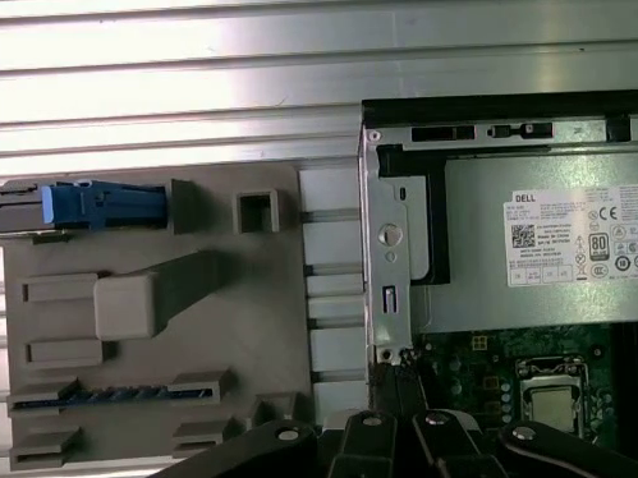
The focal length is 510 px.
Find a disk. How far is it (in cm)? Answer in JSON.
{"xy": [72, 205], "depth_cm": 22.3}
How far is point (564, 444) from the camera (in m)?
0.11
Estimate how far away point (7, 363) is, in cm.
37.0
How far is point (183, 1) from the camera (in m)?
0.38
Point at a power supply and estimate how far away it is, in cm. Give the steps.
Location: (569, 246)
Edge pixels: (553, 148), (563, 323)
Apparent size = √((563 − 553)² + (323 − 148)²) = 175 px
True size ≈ 7.8 cm
Distance = focal length × true size / apparent size = 510 × 7.8 / 175 = 22.7 cm
